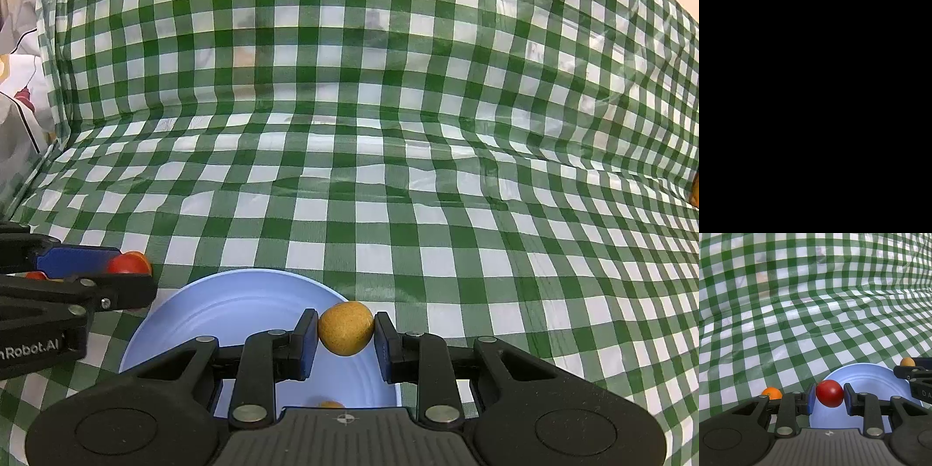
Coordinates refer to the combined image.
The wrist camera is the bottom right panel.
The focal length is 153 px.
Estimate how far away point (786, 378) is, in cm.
27.5
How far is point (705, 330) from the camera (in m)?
0.326
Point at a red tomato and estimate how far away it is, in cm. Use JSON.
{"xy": [829, 393], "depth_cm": 14.3}
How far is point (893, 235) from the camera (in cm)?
46.1
